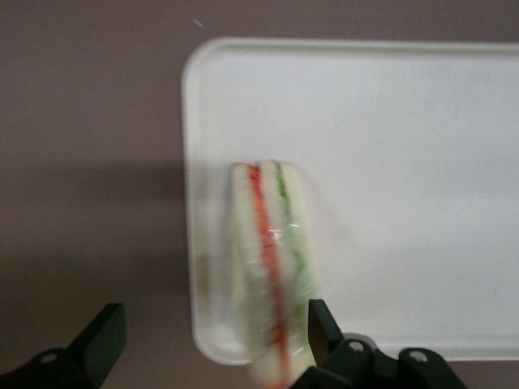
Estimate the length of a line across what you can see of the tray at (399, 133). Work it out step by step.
True size: about 24.1 cm
Opposite edges: (350, 41), (350, 331)
Size in pixels = 331 - 41 = 290 px
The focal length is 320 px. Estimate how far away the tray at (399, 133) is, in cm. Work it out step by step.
Distance from the camera = focal length * true size / size in pixels = 320 * 24.1 / 290 = 26.6 cm
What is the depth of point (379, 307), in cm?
27.7
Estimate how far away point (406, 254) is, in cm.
26.7
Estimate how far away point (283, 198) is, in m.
0.23
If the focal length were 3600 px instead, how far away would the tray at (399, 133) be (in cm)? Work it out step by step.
Distance from the camera = focal length * true size / size in pixels = 3600 * 24.1 / 290 = 299.2 cm
